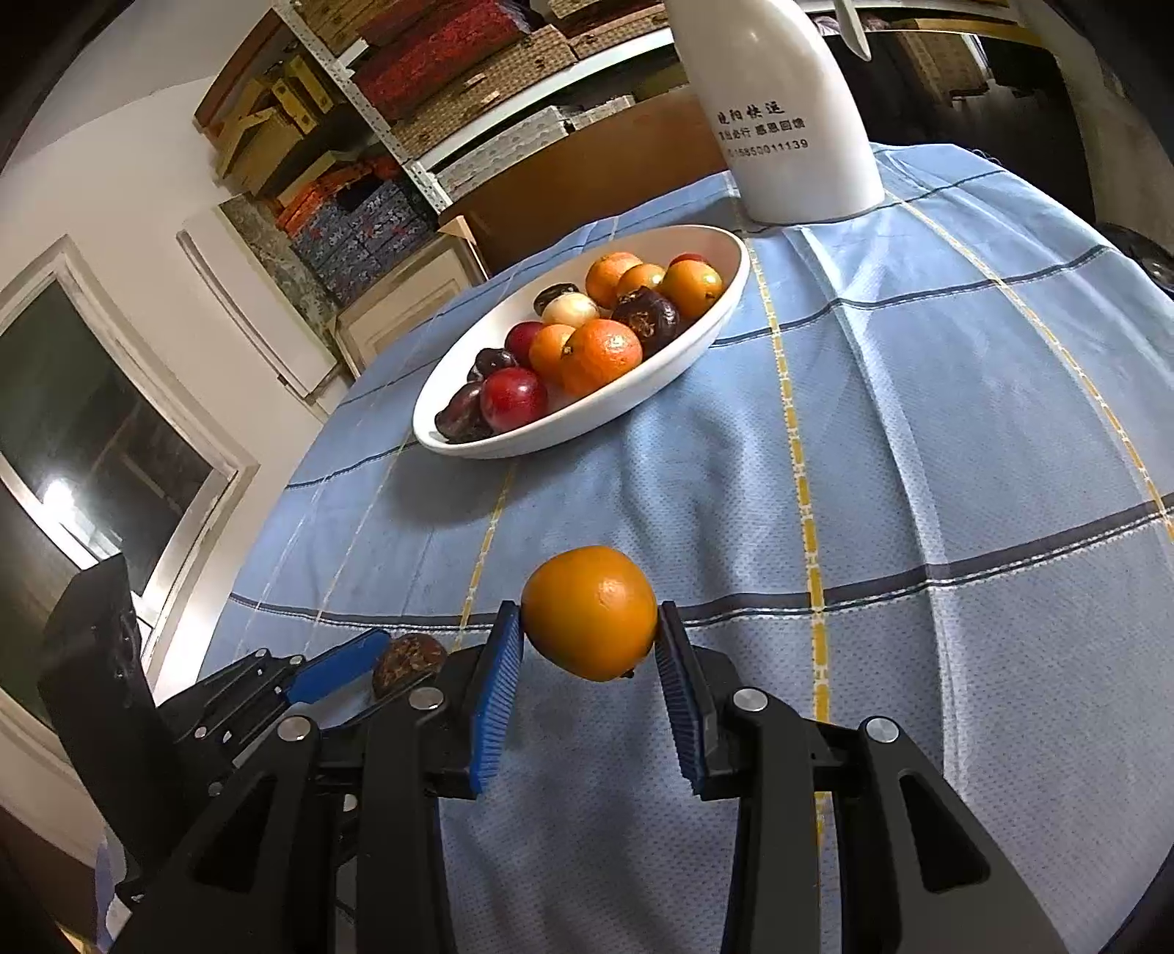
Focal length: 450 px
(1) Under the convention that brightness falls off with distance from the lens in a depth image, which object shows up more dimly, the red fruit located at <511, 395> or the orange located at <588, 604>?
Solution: The red fruit
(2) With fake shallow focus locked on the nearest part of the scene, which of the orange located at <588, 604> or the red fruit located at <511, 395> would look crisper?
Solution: The orange
